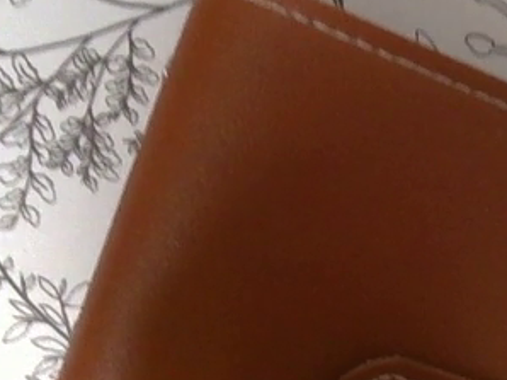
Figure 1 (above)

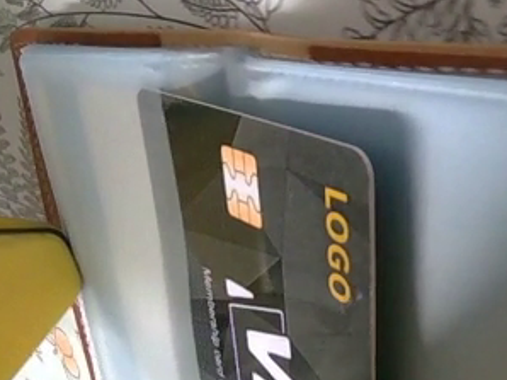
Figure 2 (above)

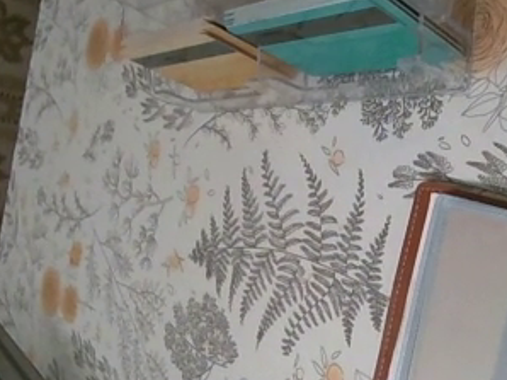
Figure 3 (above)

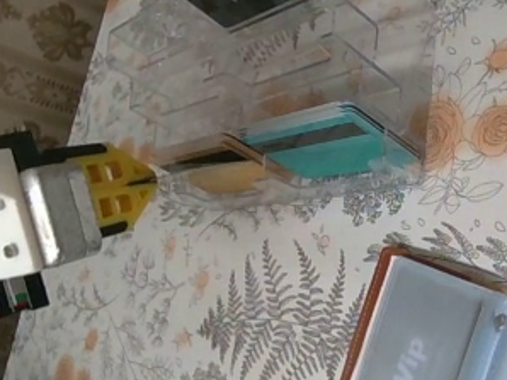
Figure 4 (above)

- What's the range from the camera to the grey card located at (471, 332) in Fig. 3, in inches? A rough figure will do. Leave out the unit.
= 9
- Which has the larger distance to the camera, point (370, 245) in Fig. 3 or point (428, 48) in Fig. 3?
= point (370, 245) in Fig. 3
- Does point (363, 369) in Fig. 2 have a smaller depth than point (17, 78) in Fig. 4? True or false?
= true
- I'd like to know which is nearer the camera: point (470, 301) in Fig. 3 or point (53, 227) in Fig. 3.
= point (470, 301) in Fig. 3
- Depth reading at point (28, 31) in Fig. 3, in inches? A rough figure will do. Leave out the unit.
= 28
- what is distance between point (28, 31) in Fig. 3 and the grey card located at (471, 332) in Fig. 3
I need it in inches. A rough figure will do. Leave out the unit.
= 24
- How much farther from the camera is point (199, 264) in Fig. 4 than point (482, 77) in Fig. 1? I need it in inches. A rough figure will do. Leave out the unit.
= 16
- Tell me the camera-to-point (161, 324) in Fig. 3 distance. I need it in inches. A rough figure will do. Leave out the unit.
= 17
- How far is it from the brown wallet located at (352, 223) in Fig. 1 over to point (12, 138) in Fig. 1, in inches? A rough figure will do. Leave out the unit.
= 2
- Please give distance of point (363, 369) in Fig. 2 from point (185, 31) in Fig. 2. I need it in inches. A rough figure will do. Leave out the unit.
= 3
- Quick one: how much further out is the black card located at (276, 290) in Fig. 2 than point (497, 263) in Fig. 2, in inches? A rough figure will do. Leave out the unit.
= 1
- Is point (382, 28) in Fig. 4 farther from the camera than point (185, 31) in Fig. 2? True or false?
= true
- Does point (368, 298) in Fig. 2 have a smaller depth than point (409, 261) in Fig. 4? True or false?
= true
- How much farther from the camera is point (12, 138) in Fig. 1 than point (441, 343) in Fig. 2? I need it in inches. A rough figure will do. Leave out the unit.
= 1
